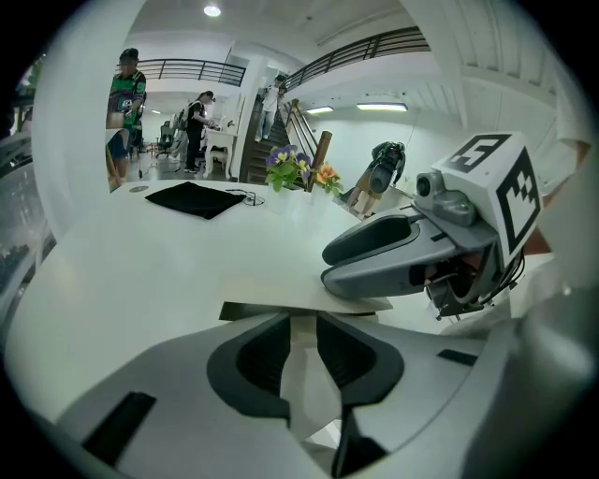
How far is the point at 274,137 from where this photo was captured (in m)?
3.04

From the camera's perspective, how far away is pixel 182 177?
182.0 centimetres

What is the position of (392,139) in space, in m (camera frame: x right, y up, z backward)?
(1.902, 2.110, -2.276)

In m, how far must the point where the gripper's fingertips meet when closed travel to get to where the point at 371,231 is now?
0.09

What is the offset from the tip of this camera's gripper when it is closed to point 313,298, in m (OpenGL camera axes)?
(0.002, 0.005, -0.003)

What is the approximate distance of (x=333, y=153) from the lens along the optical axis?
348.6 cm

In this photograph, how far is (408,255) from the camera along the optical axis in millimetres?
75

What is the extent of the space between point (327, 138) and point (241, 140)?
1.50 metres

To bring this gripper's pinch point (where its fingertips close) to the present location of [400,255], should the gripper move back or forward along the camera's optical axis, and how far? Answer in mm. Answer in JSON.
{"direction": "back", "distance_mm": 31}

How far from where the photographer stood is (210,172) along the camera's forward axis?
212.1 cm

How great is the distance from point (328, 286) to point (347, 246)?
57 millimetres

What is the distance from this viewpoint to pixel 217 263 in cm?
15.9

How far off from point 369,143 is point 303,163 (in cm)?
355.3

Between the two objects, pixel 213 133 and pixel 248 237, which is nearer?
pixel 248 237

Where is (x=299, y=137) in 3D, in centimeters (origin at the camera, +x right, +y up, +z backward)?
(-3.2, 256.4, -303.3)

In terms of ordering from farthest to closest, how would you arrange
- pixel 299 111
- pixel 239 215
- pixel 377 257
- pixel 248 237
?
1. pixel 299 111
2. pixel 239 215
3. pixel 248 237
4. pixel 377 257

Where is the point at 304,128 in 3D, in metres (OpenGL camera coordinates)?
(0.084, 2.790, -2.973)

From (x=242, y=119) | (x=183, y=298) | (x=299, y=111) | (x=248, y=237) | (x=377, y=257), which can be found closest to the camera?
(x=377, y=257)

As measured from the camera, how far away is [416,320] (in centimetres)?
17.5

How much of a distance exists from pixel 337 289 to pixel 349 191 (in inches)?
133.30

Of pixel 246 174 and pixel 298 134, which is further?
pixel 298 134

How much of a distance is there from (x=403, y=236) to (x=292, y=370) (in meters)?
0.16

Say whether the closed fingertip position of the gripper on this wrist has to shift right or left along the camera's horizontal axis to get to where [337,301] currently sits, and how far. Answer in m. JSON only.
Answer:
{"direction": "right", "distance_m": 0.020}

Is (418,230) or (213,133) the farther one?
(213,133)

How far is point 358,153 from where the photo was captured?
2.93 meters

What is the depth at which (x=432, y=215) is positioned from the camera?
94 mm

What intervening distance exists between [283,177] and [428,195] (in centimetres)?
23.1
